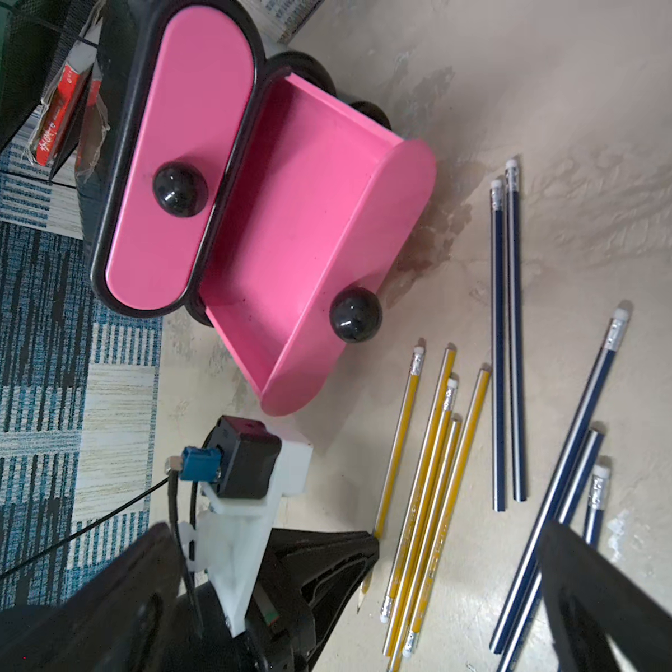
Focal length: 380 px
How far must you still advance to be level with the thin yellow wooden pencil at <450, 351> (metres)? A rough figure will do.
Approximately 0.16 m.

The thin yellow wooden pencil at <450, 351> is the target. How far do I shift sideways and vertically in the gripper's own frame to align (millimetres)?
It's 63 mm to the right and 38 mm down.

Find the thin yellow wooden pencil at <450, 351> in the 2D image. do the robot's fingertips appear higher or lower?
In the 2D image, the robot's fingertips appear lower than the thin yellow wooden pencil at <450, 351>.

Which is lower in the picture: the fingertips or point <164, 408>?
In the picture, the fingertips appear lower than point <164, 408>.

